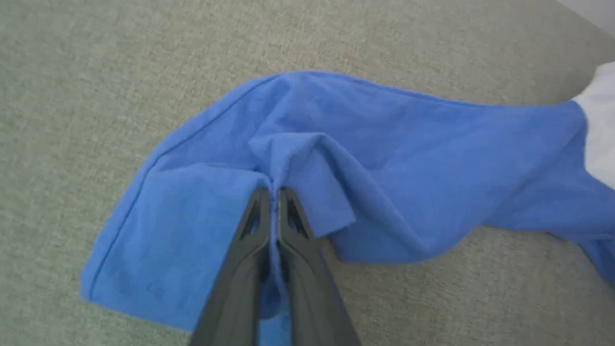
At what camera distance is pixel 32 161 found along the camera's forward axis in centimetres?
11.8

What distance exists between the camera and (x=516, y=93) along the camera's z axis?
0.208 metres

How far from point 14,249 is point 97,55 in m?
0.101

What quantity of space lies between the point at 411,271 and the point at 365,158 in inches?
2.57

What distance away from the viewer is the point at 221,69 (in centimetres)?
15.1

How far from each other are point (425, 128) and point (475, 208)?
0.052 meters

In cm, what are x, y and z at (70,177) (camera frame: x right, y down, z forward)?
(-11.1, 0.2, 12.1)

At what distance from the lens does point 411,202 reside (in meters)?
0.145

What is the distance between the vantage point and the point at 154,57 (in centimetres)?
14.3

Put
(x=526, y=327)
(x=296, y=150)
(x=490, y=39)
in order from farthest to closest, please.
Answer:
1. (x=490, y=39)
2. (x=526, y=327)
3. (x=296, y=150)

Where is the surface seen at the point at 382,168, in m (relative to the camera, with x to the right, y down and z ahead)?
(0.041, -0.002, 0.156)

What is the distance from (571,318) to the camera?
6.80 inches

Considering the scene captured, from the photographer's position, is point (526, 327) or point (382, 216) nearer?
point (382, 216)

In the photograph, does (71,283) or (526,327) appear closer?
(71,283)

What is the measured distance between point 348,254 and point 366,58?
120 millimetres

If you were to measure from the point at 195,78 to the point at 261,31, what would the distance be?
0.050 meters

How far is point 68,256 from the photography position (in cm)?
11.6

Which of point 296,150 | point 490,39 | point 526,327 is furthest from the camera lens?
point 490,39

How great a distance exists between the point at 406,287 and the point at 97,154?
0.554ft

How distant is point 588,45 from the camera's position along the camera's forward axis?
0.918 ft

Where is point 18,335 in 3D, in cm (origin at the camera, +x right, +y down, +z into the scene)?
(-12.8, 7.2, 10.7)

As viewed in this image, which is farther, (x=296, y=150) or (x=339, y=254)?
(x=339, y=254)

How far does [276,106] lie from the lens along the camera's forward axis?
5.62 inches
